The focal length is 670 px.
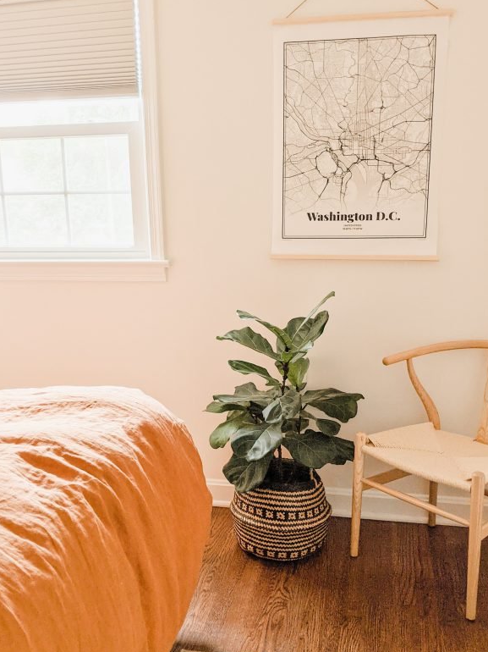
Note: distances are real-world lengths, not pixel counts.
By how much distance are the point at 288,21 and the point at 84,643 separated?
2.17 meters

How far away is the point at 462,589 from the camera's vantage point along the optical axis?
2.21 m

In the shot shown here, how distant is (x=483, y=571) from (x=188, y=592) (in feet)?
3.91

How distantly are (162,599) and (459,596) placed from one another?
116 centimetres

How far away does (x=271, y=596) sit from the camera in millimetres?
2149

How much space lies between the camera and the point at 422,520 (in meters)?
2.69

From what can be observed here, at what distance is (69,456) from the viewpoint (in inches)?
55.1

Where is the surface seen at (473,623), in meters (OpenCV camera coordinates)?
(0.69, 0.89, 2.02)

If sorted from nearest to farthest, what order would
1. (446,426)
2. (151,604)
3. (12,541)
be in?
(12,541) < (151,604) < (446,426)

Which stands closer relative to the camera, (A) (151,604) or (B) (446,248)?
(A) (151,604)

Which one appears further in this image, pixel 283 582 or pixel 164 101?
pixel 164 101

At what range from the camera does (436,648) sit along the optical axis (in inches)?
75.0

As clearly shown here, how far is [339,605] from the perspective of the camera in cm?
211

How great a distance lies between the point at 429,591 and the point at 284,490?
0.56m

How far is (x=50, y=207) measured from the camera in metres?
2.89

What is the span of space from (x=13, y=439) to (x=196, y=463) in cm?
56

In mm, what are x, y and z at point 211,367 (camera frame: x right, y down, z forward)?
(-134, 174, 2779)

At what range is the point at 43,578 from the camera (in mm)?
1064

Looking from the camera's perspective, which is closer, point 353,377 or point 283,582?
point 283,582

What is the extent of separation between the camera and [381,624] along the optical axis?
2.01m

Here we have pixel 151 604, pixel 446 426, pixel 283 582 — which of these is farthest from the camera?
pixel 446 426

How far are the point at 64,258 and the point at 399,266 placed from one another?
140cm

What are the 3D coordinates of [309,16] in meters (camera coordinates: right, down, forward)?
(0.23, -1.12, 2.48)
